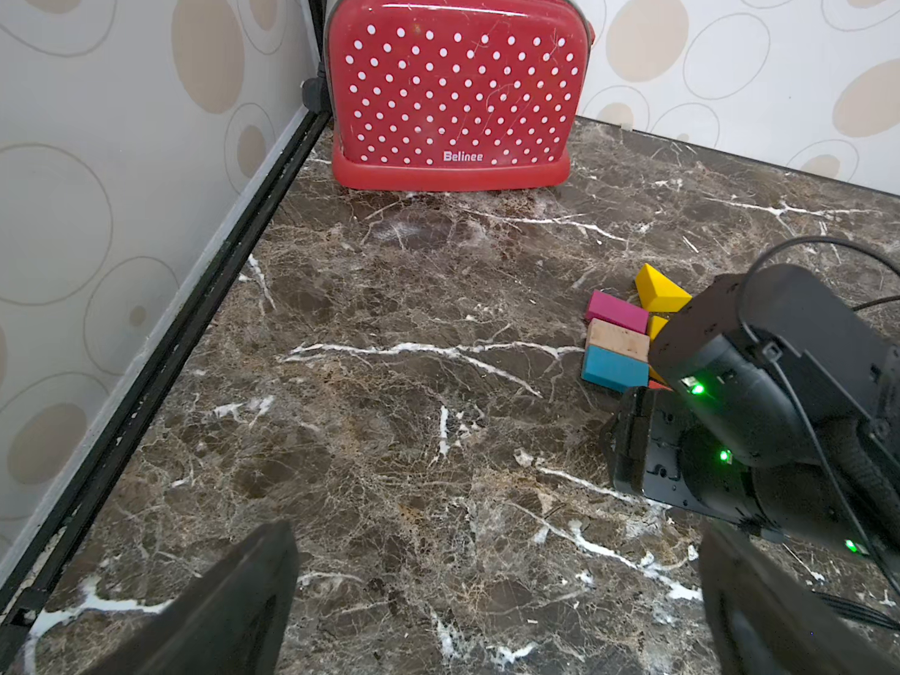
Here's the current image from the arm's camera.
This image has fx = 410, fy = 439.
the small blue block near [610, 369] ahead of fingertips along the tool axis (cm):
26.0
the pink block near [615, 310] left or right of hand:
right
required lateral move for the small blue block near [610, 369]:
right
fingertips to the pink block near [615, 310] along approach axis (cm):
31.3
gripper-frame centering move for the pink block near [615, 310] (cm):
right by 12.5 and down by 10.1
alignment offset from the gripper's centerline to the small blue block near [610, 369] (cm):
right by 11.1 and down by 13.2
